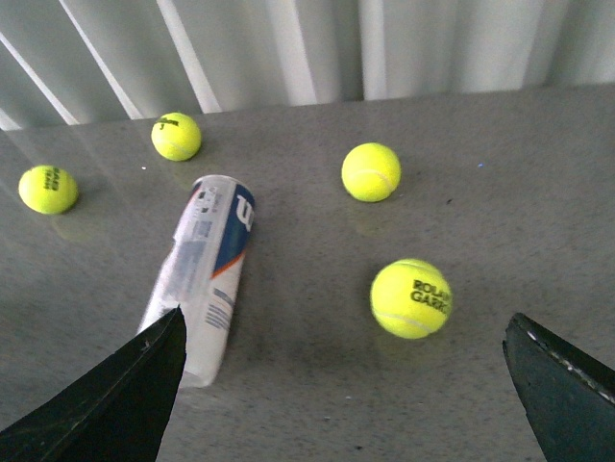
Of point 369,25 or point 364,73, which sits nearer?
point 369,25

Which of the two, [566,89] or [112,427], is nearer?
[112,427]

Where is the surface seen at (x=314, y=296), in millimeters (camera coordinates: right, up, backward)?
(7, -62, -387)

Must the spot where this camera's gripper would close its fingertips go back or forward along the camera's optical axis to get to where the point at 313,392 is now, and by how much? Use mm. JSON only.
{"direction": "forward", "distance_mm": 229}

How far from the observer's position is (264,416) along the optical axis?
324mm

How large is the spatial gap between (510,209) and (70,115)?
736mm

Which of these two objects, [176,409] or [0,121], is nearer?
[176,409]

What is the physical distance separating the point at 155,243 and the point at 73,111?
15.35 inches

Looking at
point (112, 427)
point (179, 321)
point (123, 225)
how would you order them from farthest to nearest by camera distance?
point (123, 225), point (179, 321), point (112, 427)

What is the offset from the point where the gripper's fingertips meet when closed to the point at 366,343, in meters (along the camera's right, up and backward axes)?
(0.046, -0.075, -0.248)

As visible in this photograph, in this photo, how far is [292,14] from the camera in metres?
0.507

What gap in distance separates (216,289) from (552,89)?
21.33 inches

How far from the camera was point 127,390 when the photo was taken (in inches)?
2.91

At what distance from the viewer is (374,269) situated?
396 millimetres

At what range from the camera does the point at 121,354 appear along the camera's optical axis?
0.080 metres

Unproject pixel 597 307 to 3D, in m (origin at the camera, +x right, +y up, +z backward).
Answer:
(0.254, -0.063, -0.333)

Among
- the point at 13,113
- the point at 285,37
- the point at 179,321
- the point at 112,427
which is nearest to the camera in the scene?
the point at 112,427

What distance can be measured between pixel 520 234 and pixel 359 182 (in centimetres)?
17.5

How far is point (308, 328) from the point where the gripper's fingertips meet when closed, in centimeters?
27.5

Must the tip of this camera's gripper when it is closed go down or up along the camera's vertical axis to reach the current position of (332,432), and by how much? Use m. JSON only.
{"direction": "down", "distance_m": 0.136}

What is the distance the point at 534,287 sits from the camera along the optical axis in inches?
13.97

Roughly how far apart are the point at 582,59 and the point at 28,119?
0.948 metres

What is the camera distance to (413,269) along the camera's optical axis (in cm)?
31.6

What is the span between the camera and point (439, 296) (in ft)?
1.005

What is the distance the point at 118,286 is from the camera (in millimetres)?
444

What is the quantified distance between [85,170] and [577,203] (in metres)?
0.683

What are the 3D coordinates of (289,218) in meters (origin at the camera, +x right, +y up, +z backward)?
(-0.022, 0.021, -0.465)
